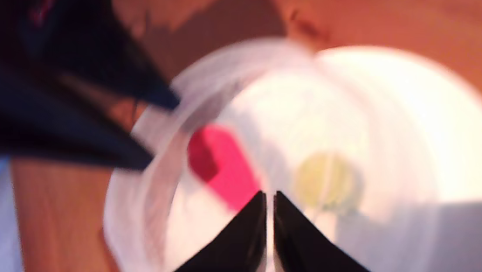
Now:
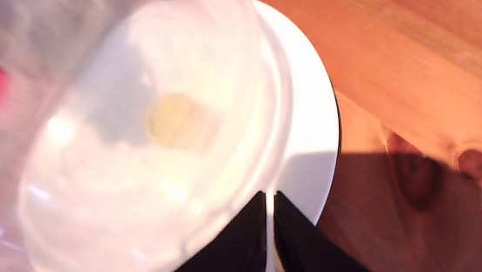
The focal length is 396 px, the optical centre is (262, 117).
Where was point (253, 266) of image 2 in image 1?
on the gripper
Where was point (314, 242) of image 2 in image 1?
on the gripper
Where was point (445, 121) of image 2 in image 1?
out of view
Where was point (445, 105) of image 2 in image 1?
out of view
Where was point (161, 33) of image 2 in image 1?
[310, 102]
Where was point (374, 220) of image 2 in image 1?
out of view
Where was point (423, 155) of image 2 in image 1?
out of view
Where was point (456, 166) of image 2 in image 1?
out of view
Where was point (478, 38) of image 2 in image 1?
out of view
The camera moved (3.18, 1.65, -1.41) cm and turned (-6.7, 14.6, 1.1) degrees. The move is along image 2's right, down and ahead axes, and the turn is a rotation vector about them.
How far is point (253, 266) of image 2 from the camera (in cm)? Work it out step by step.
Same point in image 1: it moves with the camera, so can't triangulate
Depth ≈ 9.5 cm
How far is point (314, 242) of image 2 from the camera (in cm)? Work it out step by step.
Same point in image 1: it moves with the camera, so can't triangulate
Depth ≈ 9.4 cm
